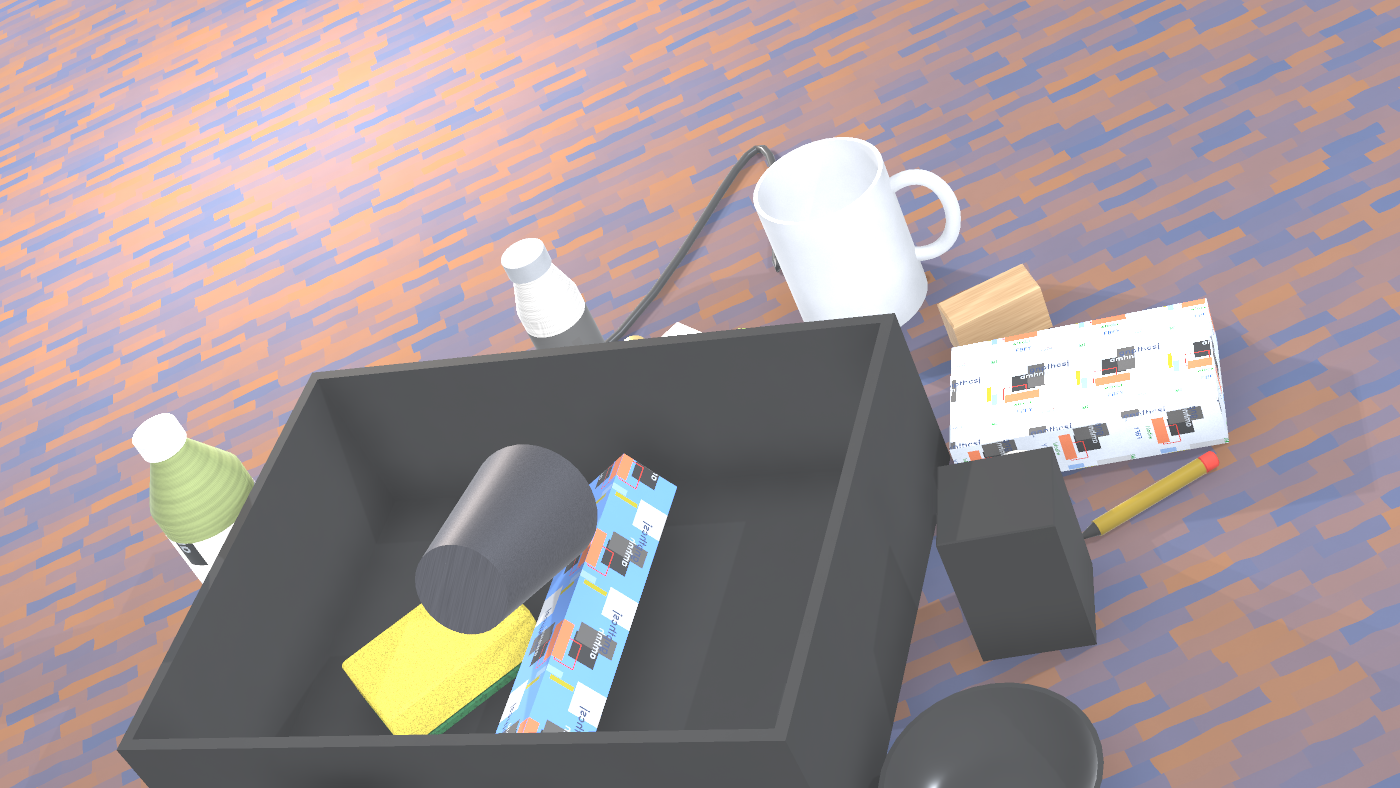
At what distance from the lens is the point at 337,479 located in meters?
1.35

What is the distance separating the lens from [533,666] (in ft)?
3.89

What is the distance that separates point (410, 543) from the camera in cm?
137.6

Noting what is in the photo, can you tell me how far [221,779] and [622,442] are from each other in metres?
0.33

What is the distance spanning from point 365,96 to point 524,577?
0.83 m

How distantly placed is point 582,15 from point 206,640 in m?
0.79

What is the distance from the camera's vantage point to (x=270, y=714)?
1267 mm

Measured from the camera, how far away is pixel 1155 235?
1.34 metres

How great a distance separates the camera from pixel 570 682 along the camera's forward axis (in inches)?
45.90

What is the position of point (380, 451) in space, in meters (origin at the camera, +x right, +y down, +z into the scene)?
(-0.213, 0.038, 1.379)

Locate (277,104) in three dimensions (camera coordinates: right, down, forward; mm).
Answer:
(-388, -266, 1902)

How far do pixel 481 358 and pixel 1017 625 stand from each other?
15.20 inches

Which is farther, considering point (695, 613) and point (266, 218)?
point (266, 218)

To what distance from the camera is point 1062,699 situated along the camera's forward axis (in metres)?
1.06

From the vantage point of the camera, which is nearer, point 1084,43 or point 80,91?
point 1084,43

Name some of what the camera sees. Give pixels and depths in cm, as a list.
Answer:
- block (996,309): 129.2 cm

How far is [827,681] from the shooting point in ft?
3.42
